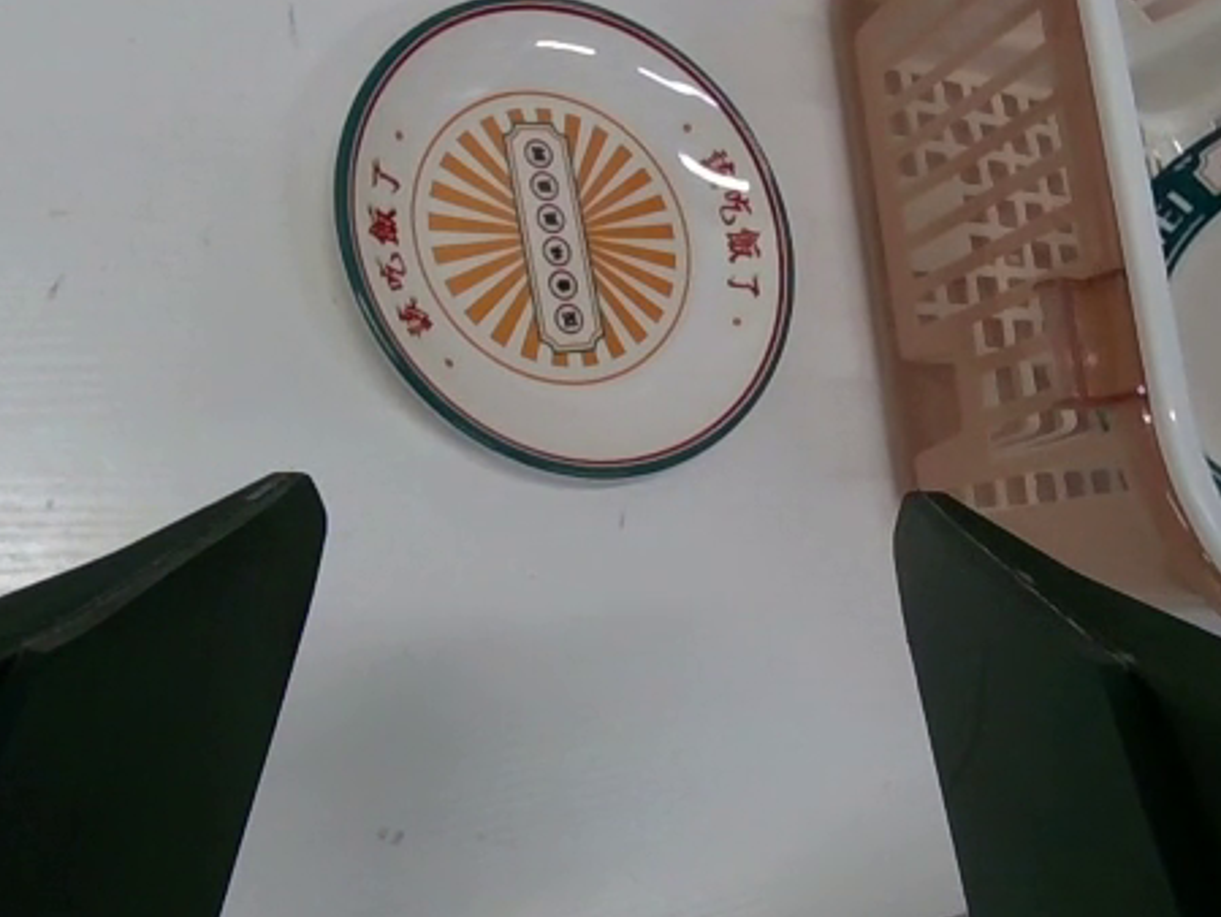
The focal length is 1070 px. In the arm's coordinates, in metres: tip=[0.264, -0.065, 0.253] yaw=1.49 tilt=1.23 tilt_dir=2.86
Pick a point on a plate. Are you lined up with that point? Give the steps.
Plate: at (565, 231)
Going straight down, the gripper lands at: (268, 615)
Error right in the picture ≈ 0.100 m
Error up in the picture ≈ 0.159 m
Picture right, in the arm's axes = (cos(yaw), sin(yaw)) = (cos(1.49), sin(1.49)) = (0.081, 0.997)
Picture up, in the arm's axes = (-sin(yaw), cos(yaw)) = (-0.997, 0.081)
Move = error right * picture right + error up * picture up = 0.100 * (0.081, 0.997) + 0.159 * (-0.997, 0.081) = (-0.150, 0.113) m
New position = tip + move = (0.264, -0.065) + (-0.150, 0.113) = (0.114, 0.048) m
Distance to move = sqrt((-0.150)^2 + 0.113^2) = 0.188 m
Lined up (within 0.02 m)? 0.188 >= 0.02, so no
